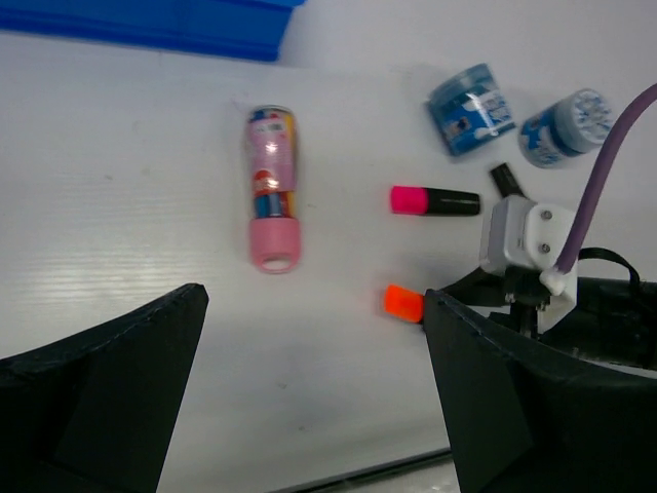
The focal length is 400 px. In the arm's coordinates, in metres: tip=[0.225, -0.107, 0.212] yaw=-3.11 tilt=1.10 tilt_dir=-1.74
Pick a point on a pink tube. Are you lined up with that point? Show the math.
Pink tube: pixel (272, 185)
Spot straight below the gripper: (233, 311)
Offset right in the picture ≈ 0.021 m
Offset up in the picture ≈ 0.099 m
Picture right, in the arm's axes = (cos(yaw), sin(yaw)) = (cos(-3.11), sin(-3.11)) = (-1.000, -0.032)
Picture up, in the arm's axes = (-sin(yaw), cos(yaw)) = (0.032, -1.000)
Move = offset right * picture right + offset up * picture up = 0.021 * (-1.000, -0.032) + 0.099 * (0.032, -1.000) = (-0.018, -0.100) m
New position = tip + move = (0.225, -0.107) + (-0.018, -0.100) = (0.207, -0.207) m
Length of the move = sqrt((-0.018)^2 + (-0.100)^2) = 0.102 m
Lined up (within 0.02 m)? 0.102 >= 0.02, so no
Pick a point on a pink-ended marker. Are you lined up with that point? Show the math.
Pink-ended marker: pixel (435, 200)
Spot straight below the gripper: (233, 311)
Offset right in the picture ≈ 0.189 m
Offset up in the picture ≈ 0.111 m
Picture right, in the arm's axes = (cos(yaw), sin(yaw)) = (cos(-3.11), sin(-3.11)) = (-1.000, -0.032)
Picture up, in the arm's axes = (-sin(yaw), cos(yaw)) = (0.032, -1.000)
Move = offset right * picture right + offset up * picture up = 0.189 * (-1.000, -0.032) + 0.111 * (0.032, -1.000) = (-0.185, -0.117) m
New position = tip + move = (0.225, -0.107) + (-0.185, -0.117) = (0.040, -0.224) m
Length of the move = sqrt((-0.185)^2 + (-0.117)^2) = 0.219 m
Lined up (within 0.02 m)? 0.219 >= 0.02, so no
